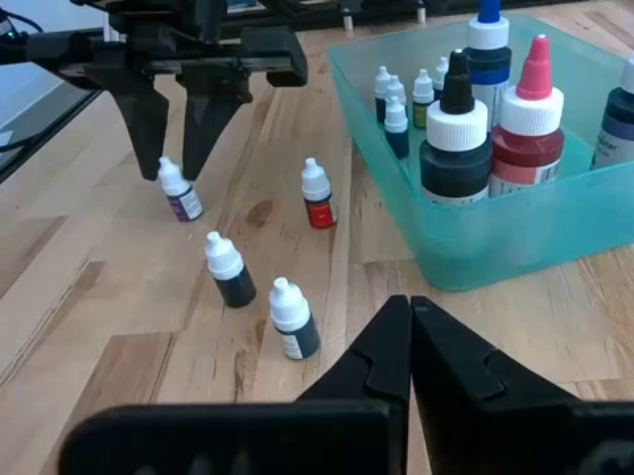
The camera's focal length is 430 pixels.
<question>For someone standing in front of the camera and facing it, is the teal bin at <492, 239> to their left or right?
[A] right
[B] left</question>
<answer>[B]</answer>
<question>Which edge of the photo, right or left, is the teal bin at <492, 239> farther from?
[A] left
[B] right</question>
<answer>[A]</answer>
